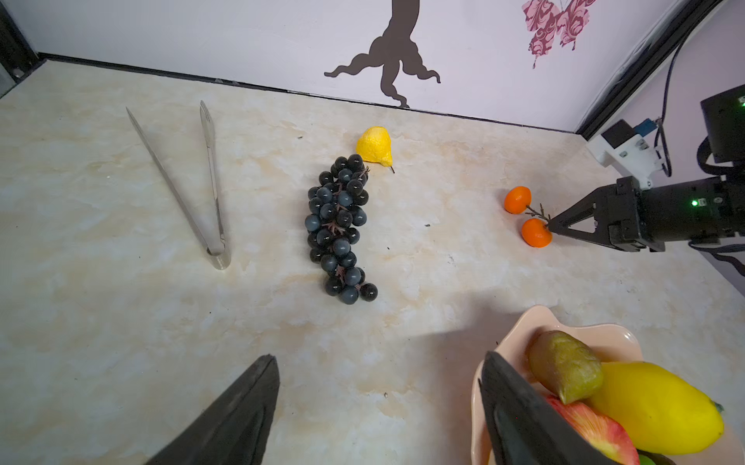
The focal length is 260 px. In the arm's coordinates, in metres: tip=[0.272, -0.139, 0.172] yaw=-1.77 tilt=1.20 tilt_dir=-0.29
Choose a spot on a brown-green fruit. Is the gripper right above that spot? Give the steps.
Brown-green fruit: pixel (565, 364)
Going straight down, the gripper lands at: (331, 425)
Gap right in the image: about 0.180 m
Gap up in the image: about 0.034 m
Image right, in the arm's axes = (cos(yaw), sin(yaw)) = (cos(-1.77), sin(-1.77)) = (-0.198, -0.980)
Image up, in the arm's axes = (-sin(yaw), cos(yaw)) = (0.980, -0.198)
Move = gap right * image right + gap up * image up = 0.180 * (-0.198, -0.980) + 0.034 * (0.980, -0.198) = (-0.002, -0.183) m
New position = tip + move = (0.272, -0.139) + (-0.002, -0.183) = (0.270, -0.322) m
Distance to move = sqrt((-0.002)^2 + (-0.183)^2) = 0.183 m
Lined up (within 0.02 m)? 0.183 >= 0.02, so no
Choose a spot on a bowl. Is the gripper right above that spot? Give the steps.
Bowl: pixel (611, 340)
Going straight down, the gripper lands at: (331, 425)
Gap right in the image: about 0.263 m
Gap up in the image: about 0.061 m
Image right, in the arm's axes = (cos(yaw), sin(yaw)) = (cos(-1.77), sin(-1.77)) = (-0.198, -0.980)
Image up, in the arm's axes = (-sin(yaw), cos(yaw)) = (0.980, -0.198)
Move = gap right * image right + gap up * image up = 0.263 * (-0.198, -0.980) + 0.061 * (0.980, -0.198) = (0.008, -0.270) m
New position = tip + move = (0.272, -0.139) + (0.008, -0.270) = (0.280, -0.409) m
Distance to move = sqrt(0.008^2 + (-0.270)^2) = 0.270 m
Lined up (within 0.02 m)? 0.270 >= 0.02, so no
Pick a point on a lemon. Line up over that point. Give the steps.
Lemon: pixel (373, 144)
Going straight down, the gripper lands at: (331, 425)
Gap right in the image: about 0.025 m
Gap up in the image: about 0.312 m
Image right, in the arm's axes = (cos(yaw), sin(yaw)) = (cos(-1.77), sin(-1.77)) = (-0.198, -0.980)
Image up, in the arm's axes = (-sin(yaw), cos(yaw)) = (0.980, -0.198)
Move = gap right * image right + gap up * image up = 0.025 * (-0.198, -0.980) + 0.312 * (0.980, -0.198) = (0.301, -0.086) m
New position = tip + move = (0.272, -0.139) + (0.301, -0.086) = (0.573, -0.225) m
Distance to move = sqrt(0.301^2 + (-0.086)^2) = 0.313 m
Lined up to begin with (within 0.02 m)? 0.313 >= 0.02, so no
